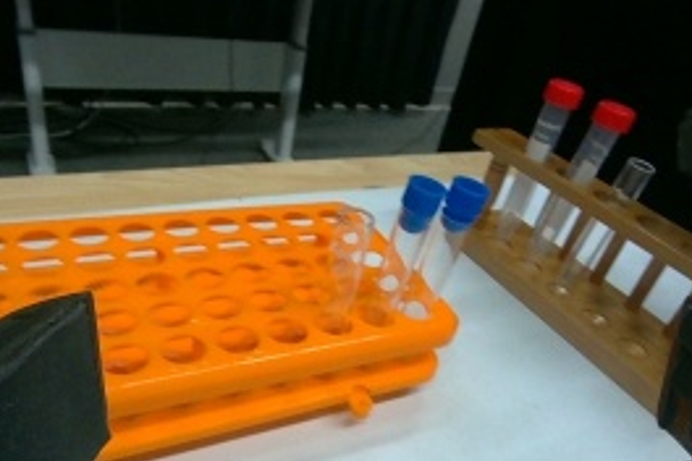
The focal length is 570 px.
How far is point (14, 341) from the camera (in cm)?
6.9
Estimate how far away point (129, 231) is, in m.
0.299
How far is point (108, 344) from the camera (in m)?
0.221
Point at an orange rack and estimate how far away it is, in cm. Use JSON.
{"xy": [229, 357], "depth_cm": 22.6}
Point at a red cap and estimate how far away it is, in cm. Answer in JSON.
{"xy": [614, 116], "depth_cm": 32.6}
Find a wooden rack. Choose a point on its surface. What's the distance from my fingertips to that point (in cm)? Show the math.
Where the fingertips would meet: pixel (376, 332), depth ≈ 11.4 cm
Wooden rack: pixel (596, 313), depth ≈ 36.8 cm
Forward = object depth - fingertip depth = 36.8 - 11.4 = 25.4 cm
Right of the fingertips ≈ 16.4 cm
Down from the fingertips ≈ 0.4 cm
Straight-line distance = sqrt(forward^2 + right^2 + down^2) = sqrt(25.4^2 + 16.4^2 + 0.4^2) = 30.2 cm
